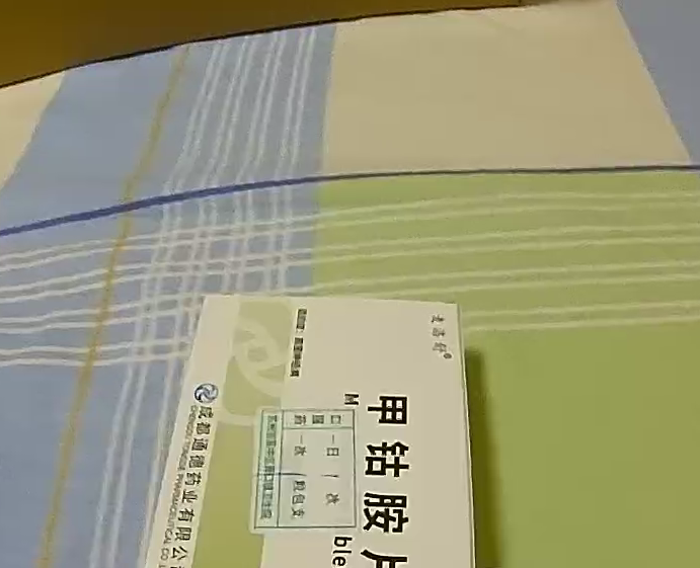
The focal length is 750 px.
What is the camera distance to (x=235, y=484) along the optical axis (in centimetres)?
14.3

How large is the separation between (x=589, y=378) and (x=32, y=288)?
0.200 m

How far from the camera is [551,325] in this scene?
9.03 inches

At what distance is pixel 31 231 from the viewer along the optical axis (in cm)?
29.4

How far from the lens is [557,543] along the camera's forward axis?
0.595ft

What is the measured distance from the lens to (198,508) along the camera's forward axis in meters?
0.139

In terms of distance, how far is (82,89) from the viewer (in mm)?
363

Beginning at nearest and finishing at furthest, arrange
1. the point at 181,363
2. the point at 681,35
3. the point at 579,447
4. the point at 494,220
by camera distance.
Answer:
1. the point at 579,447
2. the point at 181,363
3. the point at 494,220
4. the point at 681,35

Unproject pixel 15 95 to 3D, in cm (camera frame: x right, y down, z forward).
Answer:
(-17.6, -10.7, 37.3)

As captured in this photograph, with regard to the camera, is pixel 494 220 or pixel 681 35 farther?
pixel 681 35

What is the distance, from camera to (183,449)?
0.149m

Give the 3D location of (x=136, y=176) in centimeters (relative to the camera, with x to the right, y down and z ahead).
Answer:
(-8.8, -4.6, 30.7)

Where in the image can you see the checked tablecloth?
(612,414)

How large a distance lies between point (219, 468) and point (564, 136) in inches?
8.12

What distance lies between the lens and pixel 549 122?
0.298 m

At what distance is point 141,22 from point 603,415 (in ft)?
0.956

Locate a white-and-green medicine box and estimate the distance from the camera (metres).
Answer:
(318, 525), 0.137 metres

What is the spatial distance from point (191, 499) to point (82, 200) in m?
0.195

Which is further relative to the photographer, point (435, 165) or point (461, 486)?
point (435, 165)
